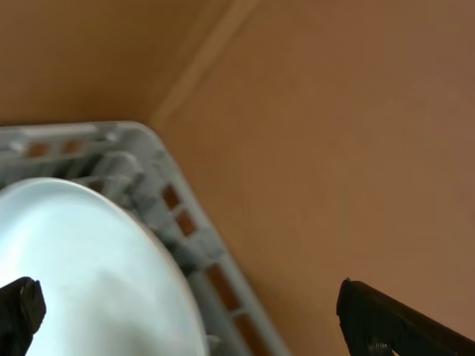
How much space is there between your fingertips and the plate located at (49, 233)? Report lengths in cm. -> My estimate: 18.8 centimetres.
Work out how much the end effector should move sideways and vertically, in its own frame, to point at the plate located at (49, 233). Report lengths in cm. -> Go 11.0 centimetres to the left and 7.2 centimetres down.
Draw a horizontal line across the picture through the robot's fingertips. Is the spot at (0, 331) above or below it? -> In the picture, the spot at (0, 331) is below the robot's fingertips.
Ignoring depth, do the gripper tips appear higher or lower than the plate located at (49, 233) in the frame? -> In the frame, the gripper tips appear lower than the plate located at (49, 233).
